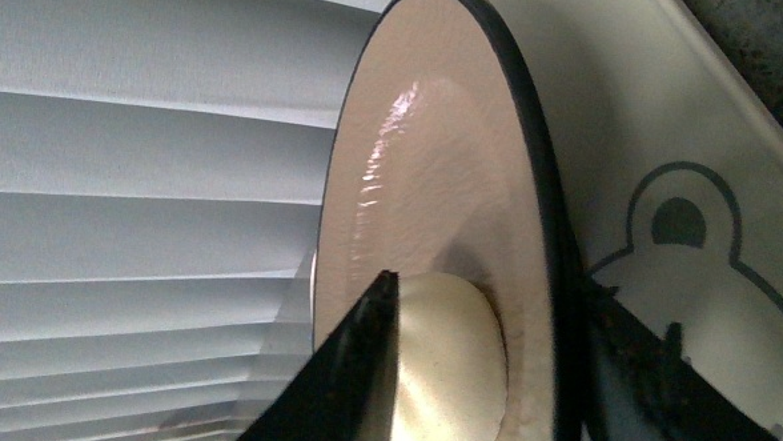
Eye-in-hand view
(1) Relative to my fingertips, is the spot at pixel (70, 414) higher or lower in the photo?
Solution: lower
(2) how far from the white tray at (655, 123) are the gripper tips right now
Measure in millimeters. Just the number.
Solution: 74
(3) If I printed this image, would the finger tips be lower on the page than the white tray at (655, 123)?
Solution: yes
